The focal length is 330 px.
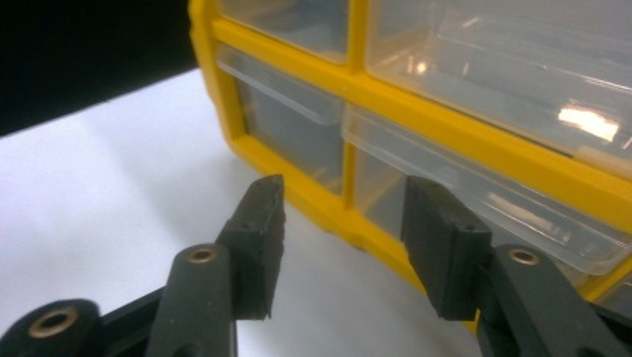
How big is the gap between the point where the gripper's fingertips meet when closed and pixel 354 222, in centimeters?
10.3

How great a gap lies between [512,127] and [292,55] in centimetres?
11.3

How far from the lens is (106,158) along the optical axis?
0.991 ft

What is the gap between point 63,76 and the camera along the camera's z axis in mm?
344

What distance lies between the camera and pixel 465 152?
0.12 metres

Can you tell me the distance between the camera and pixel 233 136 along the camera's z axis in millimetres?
277

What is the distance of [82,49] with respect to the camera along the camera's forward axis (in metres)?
0.34

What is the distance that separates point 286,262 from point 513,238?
0.454 ft

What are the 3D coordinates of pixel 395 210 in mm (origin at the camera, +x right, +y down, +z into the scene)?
(47, 19, 189)

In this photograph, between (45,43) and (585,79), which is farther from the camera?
(45,43)

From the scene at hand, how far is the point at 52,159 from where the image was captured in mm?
303

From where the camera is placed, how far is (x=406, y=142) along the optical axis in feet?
0.47

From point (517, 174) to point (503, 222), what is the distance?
0.02 metres

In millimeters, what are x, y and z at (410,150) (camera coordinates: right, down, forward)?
(42, -12, 142)

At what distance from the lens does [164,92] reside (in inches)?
15.24

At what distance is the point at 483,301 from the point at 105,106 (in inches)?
16.72

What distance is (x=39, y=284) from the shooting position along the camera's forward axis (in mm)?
211

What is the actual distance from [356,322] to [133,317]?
0.490ft

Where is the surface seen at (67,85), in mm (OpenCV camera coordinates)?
(-270, -102, 350)

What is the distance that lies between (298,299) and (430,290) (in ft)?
0.42

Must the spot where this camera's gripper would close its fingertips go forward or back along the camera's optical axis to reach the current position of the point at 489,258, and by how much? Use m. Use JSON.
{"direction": "back", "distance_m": 0.040}

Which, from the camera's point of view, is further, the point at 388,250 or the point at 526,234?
the point at 388,250

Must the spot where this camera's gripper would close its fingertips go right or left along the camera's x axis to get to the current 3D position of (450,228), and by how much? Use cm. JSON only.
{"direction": "right", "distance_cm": 2.2}

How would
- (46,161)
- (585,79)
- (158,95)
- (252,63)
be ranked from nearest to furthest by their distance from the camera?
(585,79), (252,63), (46,161), (158,95)

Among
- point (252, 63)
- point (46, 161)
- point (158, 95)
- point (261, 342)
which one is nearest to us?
point (261, 342)

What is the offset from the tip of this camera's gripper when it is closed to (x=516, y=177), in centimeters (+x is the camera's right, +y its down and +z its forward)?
(6.2, -0.7, 0.1)

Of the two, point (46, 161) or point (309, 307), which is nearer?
point (309, 307)
